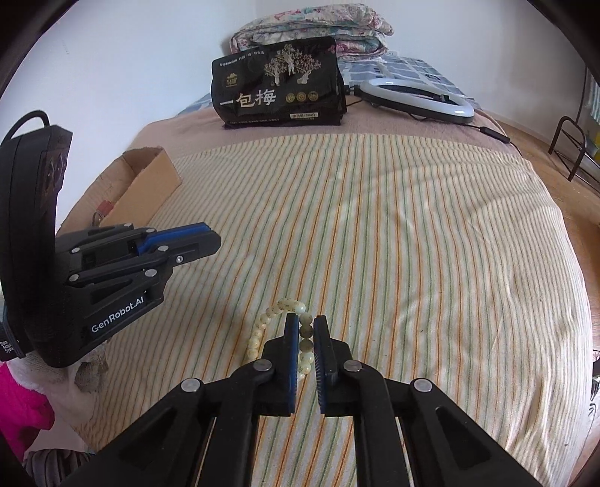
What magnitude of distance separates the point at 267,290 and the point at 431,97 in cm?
55.6

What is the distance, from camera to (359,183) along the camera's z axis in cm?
22.8

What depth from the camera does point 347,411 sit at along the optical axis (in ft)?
0.209

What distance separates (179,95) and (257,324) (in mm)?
916

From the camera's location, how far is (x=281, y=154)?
283mm

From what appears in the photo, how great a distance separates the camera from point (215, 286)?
0.189 meters

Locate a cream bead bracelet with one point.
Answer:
[279, 307]

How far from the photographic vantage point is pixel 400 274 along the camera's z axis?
0.558ft

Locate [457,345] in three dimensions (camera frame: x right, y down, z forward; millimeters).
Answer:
(113, 62, 133)

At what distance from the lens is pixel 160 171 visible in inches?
9.80

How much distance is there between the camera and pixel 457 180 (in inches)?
8.43

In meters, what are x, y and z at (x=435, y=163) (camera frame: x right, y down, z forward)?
(0.163, -0.120, 0.231)

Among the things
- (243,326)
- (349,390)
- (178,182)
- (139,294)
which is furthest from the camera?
(178,182)

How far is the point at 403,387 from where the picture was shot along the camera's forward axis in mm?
67

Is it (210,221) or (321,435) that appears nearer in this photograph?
(321,435)

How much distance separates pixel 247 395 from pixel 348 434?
10.1cm

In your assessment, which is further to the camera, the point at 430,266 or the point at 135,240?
the point at 430,266

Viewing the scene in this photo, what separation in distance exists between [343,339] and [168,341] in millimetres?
146
